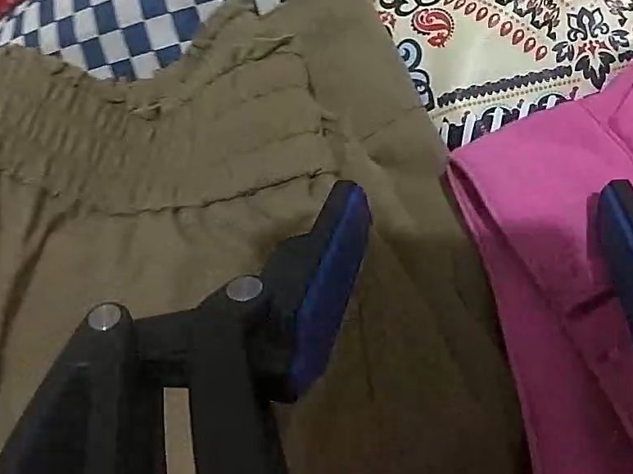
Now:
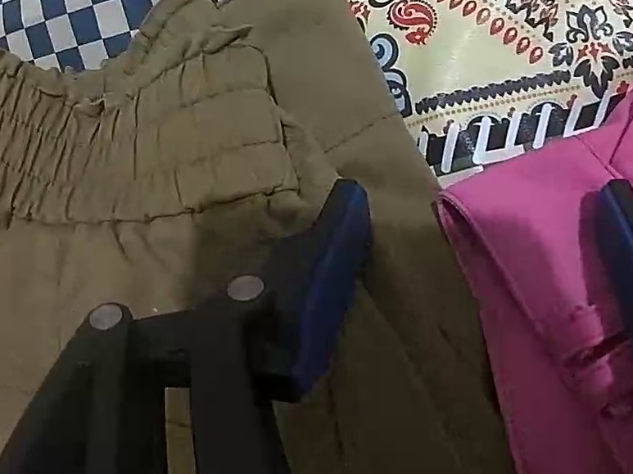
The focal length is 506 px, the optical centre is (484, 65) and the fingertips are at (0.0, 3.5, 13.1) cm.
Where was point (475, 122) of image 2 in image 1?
[489, 112]
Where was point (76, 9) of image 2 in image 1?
[128, 24]
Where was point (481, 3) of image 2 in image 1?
[491, 9]
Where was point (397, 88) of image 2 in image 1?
[421, 85]
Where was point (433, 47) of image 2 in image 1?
[452, 49]
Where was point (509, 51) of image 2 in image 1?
[518, 50]
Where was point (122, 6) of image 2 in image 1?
[172, 20]
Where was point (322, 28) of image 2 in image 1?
[355, 35]
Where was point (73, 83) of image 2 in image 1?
[129, 91]
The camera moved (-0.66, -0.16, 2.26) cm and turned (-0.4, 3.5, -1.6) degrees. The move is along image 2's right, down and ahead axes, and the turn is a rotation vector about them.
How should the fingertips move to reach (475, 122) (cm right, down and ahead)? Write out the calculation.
Same point in image 1: (489, 112)
Lens distortion: small
Without the rotation = (489, 112) rotated by (0.4, -3.5, 1.6) degrees = (457, 108)
Parallax in x = 457 − 475 = -18 px
Pixels from centre = 457 − 484 = -27 px
Depth = (focal length × move right − pixels from centre × move ahead) / parallax = (506 × (-0.66) − (-27) × 2.26) / (-18) = (-333.96 − (-61.02)) / (-18) = -272.94 / (-18) = 15.2 cm
Right of the camera = (x − centre x) × depth / focal length = (475 − 484) × 15.2 / 506 = -0.3 cm
Down from the camera = (y − centre y) × depth / focal length = (122 − 65) × 15.2 / 506 = 1.7 cm
From the fingertips = (right, down, depth) − fingertips = (-0.3, 1.7, 15.2) − (0.0, 3.5, 13.1) = (-0.3, -1.8, 2.1) cm
Between the fingers? no
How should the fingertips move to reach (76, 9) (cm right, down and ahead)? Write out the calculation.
Same point in image 1: (128, 24)
Lens distortion: too large to triangulate
Depth ≈ 15.6 cm
Right of the camera ≈ -16.7 cm
Down from the camera ≈ -2.3 cm
From the fingertips = (right, down, depth) − fingertips = (-16.7, -2.3, 15.6) − (0.0, 3.5, 13.1) = (-16.7, -5.8, 2.5) cm
Between the fingers? no
